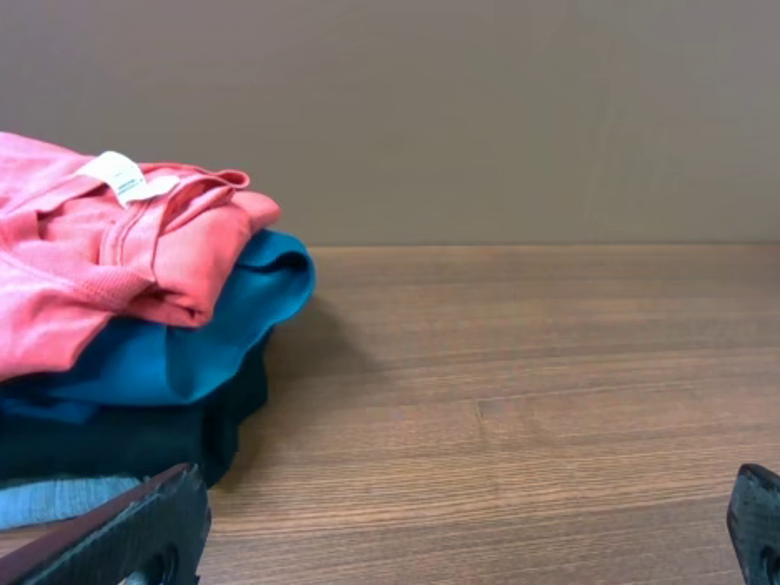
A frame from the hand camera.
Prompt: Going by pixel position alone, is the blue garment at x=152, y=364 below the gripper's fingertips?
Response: No

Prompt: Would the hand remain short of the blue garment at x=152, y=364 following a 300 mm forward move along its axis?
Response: No

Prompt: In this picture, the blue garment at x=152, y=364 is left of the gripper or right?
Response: Left

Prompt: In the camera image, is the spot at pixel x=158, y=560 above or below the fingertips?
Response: Below

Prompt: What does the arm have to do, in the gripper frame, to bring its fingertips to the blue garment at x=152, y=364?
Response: 157 mm to the left; 72 mm down; 151 mm forward

